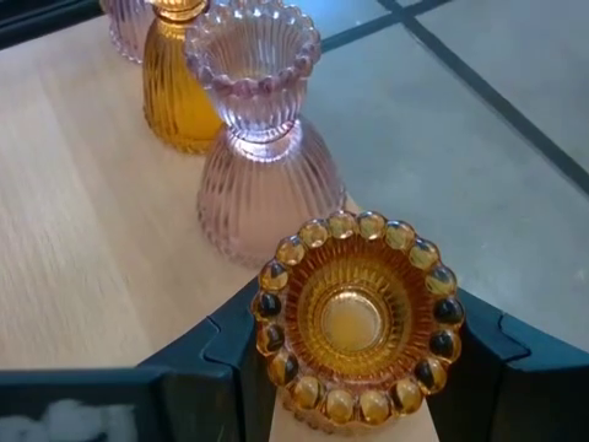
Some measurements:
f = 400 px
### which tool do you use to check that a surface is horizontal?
A spirit level

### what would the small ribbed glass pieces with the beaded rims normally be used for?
Holding candles

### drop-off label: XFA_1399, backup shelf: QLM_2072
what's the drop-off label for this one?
XFA_1399

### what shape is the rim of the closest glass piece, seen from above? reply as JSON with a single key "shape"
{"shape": "circle"}

### So how far away from us is the pink holder seen at (258, 150) in this picture?
Approximately 0.139 meters.

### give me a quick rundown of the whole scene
Amber and pink ribbed glass holders stand in a row on a light wood-look surface, with the nearest amber one between the dark gripper jaws. Pale floor tiles with dark grout lines are visible off to the right.

